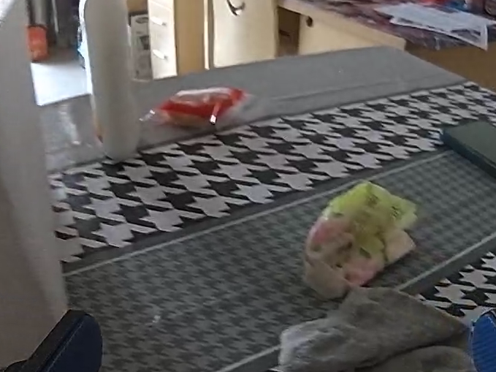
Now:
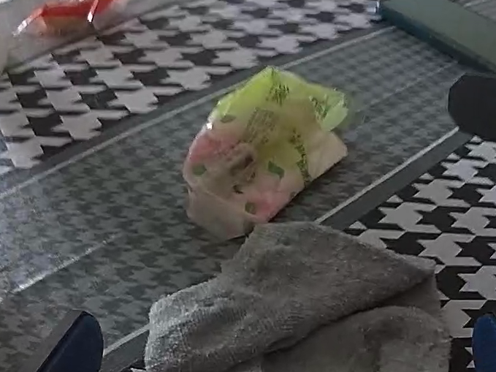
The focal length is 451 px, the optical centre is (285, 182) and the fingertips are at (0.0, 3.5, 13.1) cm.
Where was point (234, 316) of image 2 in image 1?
[342, 339]
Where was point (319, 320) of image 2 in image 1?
[394, 349]
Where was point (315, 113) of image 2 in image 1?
[393, 217]
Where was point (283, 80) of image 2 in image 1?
[374, 190]
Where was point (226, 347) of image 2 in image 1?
[336, 357]
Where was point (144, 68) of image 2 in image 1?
[258, 168]
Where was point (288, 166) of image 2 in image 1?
[374, 252]
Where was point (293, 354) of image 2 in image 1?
[373, 371]
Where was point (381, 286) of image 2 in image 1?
[435, 331]
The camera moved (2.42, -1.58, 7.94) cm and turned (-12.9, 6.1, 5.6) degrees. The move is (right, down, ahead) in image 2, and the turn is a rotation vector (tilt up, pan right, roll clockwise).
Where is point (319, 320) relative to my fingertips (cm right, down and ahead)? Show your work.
Same point in image 1: (394, 349)
Lens distortion: too large to triangulate
Depth ≈ 13.9 cm
Right of the camera ≈ 1.1 cm
Down from the camera ≈ 4.4 cm
From the fingertips = (right, down, depth) - fingertips = (1.1, 4.4, 13.9) - (0.0, 3.5, 13.1) = (1.1, 0.9, 0.8) cm
Between the fingers? maybe
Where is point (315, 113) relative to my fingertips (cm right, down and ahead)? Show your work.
Same point in image 1: (393, 217)
Lens distortion: too large to triangulate
Depth ≈ 20.3 cm
Right of the camera = (x - centre x) × depth / focal length = (315 - 285) × 20.3 / 451 = 1.4 cm
Down from the camera = (y - centre y) × depth / focal length = (113 - 182) × 20.3 / 451 = -3.1 cm
From the fingertips = (right, down, depth) - fingertips = (1.4, -3.1, 20.3) - (0.0, 3.5, 13.1) = (1.4, -6.6, 7.2) cm
Between the fingers? no
